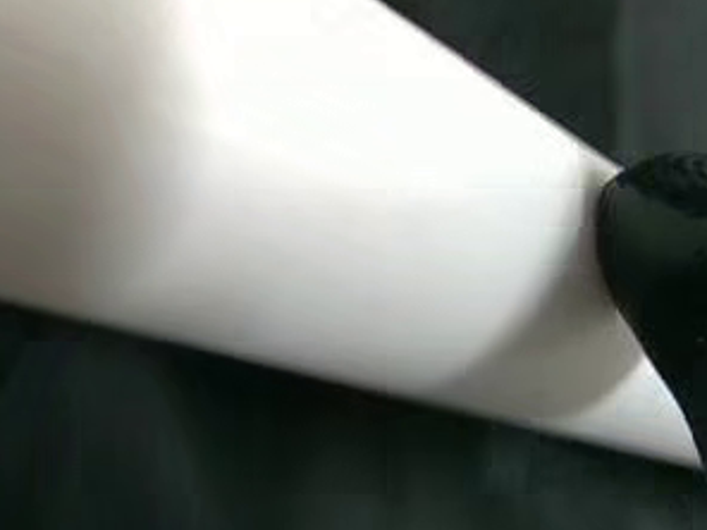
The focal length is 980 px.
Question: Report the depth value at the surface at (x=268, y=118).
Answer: About 70 mm.

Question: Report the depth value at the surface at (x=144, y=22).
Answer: About 63 mm.

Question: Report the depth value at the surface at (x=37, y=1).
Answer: About 58 mm.

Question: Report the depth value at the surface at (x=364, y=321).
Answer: About 86 mm.

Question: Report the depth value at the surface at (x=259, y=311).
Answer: About 80 mm.

